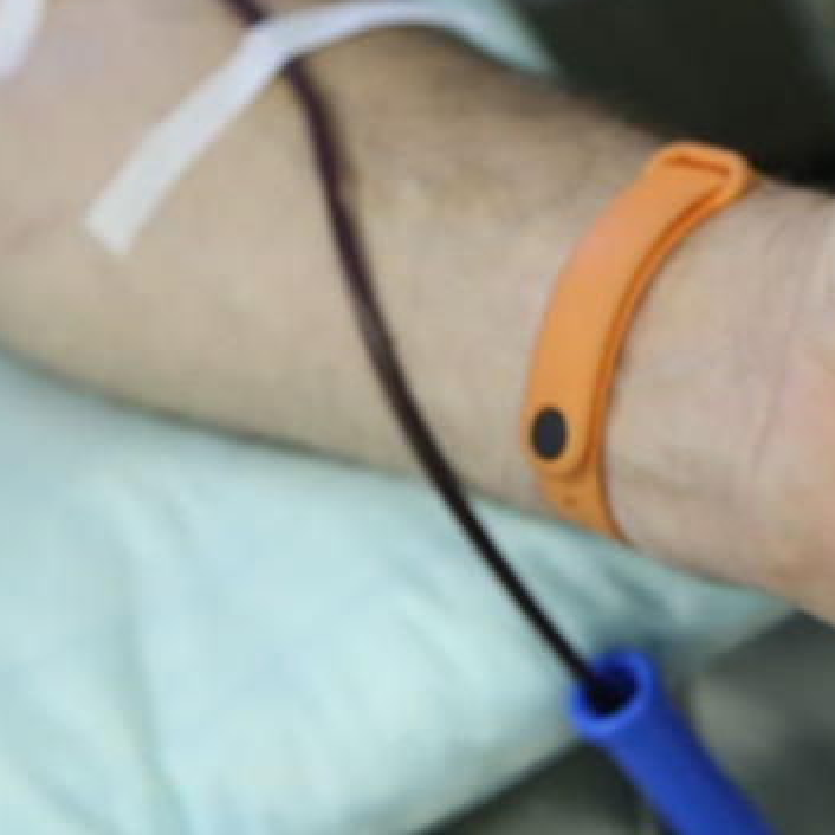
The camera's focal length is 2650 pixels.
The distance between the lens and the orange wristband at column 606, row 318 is 0.463 m.
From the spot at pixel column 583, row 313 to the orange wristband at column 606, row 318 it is 0.005 m.
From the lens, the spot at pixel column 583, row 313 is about 0.466 m away.
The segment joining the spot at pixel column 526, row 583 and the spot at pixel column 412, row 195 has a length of 0.078 m.
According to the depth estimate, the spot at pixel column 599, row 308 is 0.464 m from the camera.
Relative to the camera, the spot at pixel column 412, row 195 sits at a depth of 0.509 m.
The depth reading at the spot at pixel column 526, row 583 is 0.490 m.
